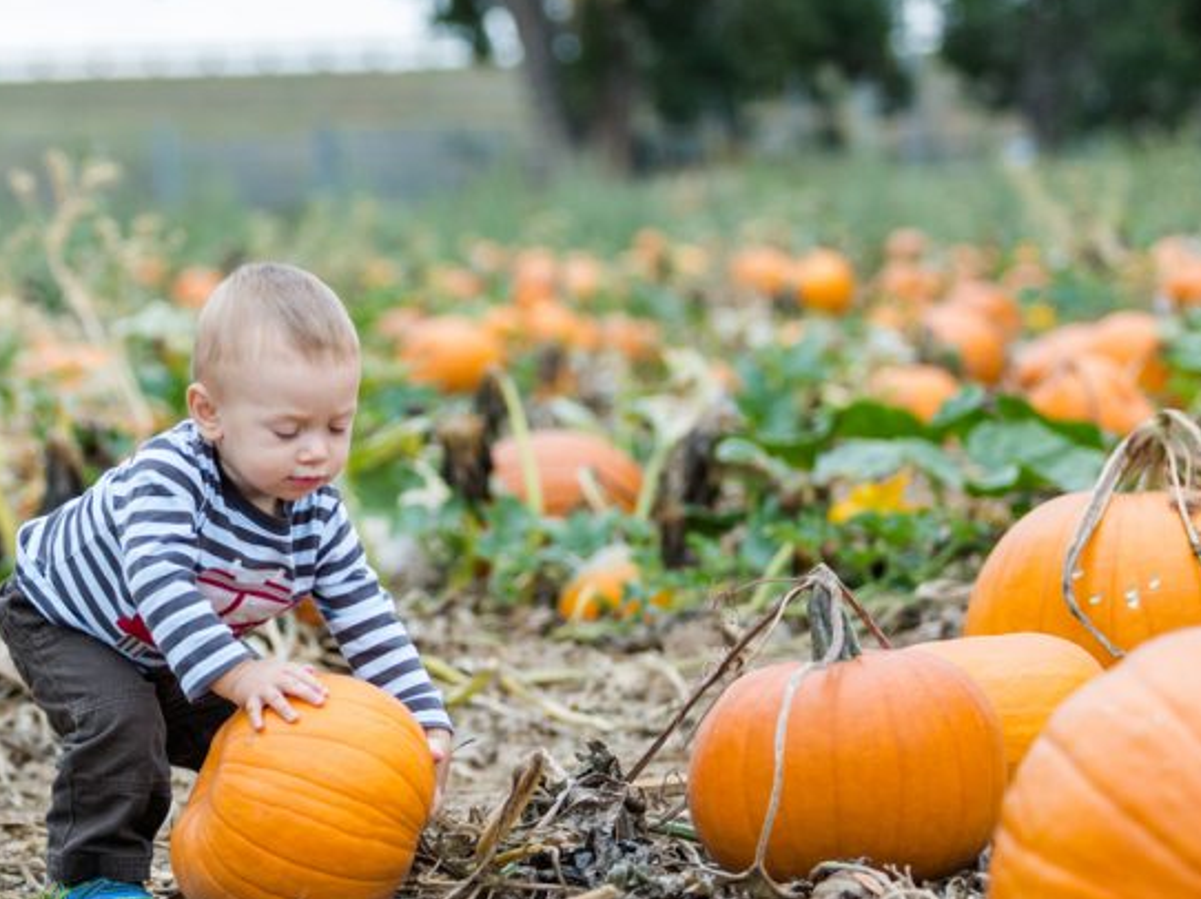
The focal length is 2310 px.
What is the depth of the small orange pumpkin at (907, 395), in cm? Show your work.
Opposite edges: (875, 370), (949, 402)
Physical span ~ 21.6 cm
Apparent span = sqrt((949 - 875)**2 + (402 - 370)**2) = 81 px
Distance = focal length * physical span / apparent span = 2310 * 21.6 / 81 = 616.0 cm
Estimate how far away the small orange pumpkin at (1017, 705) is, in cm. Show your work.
Opposite edges: (920, 645), (1016, 769)
Physical span ~ 21.4 cm
Apparent span = sqrt((1016 - 920)**2 + (769 - 645)**2) = 157 px
Distance = focal length * physical span / apparent span = 2310 * 21.4 / 157 = 314.9 cm
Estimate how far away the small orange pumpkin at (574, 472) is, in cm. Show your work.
Opposite edges: (492, 474), (642, 474)
Physical span ~ 36.6 cm
Apparent span = 642 - 492 = 150 px
Distance = focal length * physical span / apparent span = 2310 * 36.6 / 150 = 563.6 cm
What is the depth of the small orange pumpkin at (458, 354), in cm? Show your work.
Opposite edges: (399, 354), (503, 354)
Physical span ~ 36.0 cm
Apparent span = 503 - 399 = 104 px
Distance = focal length * physical span / apparent span = 2310 * 36.0 / 104 = 799.6 cm
